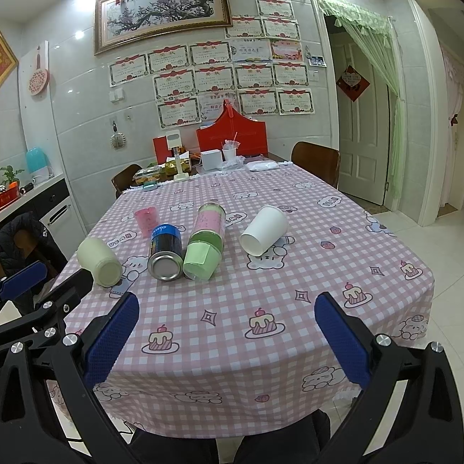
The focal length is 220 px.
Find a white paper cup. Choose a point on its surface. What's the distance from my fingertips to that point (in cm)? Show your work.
Where the fingertips would meet: at (227, 292), depth ≈ 12.9 cm
White paper cup: at (269, 224), depth ≈ 41.2 cm
Ahead = object depth − fingertip depth = 41.2 − 12.9 = 28.3 cm
Right of the fingertips ≈ 8.1 cm
Down from the fingertips ≈ -5.1 cm
Total distance = √(ahead² + right² + down²) = √(28.3² + 8.1² + (-5.1)²) = 29.9 cm
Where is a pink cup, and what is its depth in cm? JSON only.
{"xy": [148, 218], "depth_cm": 51.7}
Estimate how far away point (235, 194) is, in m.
0.73
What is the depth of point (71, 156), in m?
1.30
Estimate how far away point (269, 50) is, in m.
1.13
